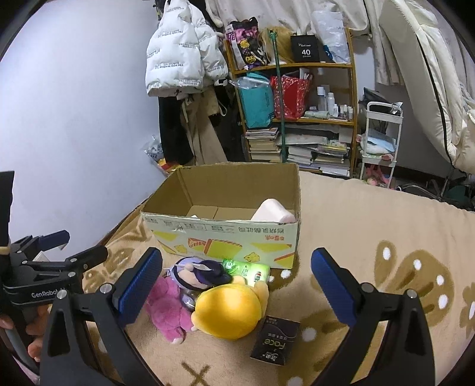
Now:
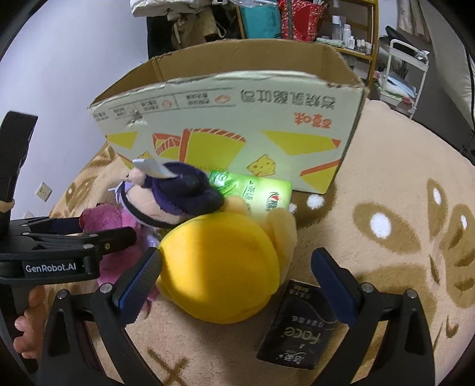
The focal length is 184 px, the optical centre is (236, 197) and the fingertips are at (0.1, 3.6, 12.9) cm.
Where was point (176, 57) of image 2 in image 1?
[194, 171]
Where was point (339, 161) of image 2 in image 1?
[294, 252]
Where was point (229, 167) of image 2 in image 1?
[233, 257]
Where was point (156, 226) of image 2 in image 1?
[192, 289]
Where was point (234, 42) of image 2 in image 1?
[234, 166]
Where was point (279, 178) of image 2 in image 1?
[262, 263]
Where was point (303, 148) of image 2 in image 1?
[272, 249]
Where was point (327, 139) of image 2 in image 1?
[284, 244]
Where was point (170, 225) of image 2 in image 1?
[201, 289]
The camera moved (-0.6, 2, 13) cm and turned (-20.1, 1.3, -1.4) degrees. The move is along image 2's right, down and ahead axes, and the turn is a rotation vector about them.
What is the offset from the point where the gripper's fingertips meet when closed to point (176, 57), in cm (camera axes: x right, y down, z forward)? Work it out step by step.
Match in image 1: (194, 171)
Lens distortion: too large to triangulate
Depth ≈ 19.4 cm
Right of the camera ≈ -8.6 cm
Down from the camera ≈ -19.9 cm
From the fingertips = (right, down, depth) − fingertips = (-8.6, -19.9, 19.4) − (0.1, 3.6, 12.9) = (-8.7, -23.5, 6.5) cm
Between the fingers? no
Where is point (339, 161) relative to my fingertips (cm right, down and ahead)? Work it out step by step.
Match in image 1: (294, 252)
Lens distortion: too large to triangulate
Depth ≈ 12.4 cm
Right of the camera ≈ 7.9 cm
Down from the camera ≈ -2.8 cm
From the fingertips = (right, down, depth) − fingertips = (7.9, -2.8, 12.4) − (0.1, 3.6, 12.9) = (7.8, -6.4, -0.5) cm
Between the fingers? no
